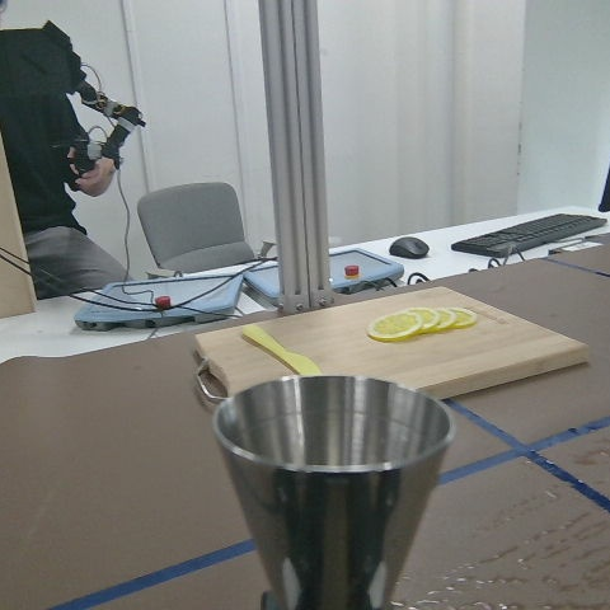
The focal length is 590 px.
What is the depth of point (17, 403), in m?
0.567
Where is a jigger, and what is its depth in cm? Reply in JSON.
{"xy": [332, 458], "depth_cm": 14.7}
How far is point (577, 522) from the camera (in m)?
0.353
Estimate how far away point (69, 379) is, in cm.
60.8
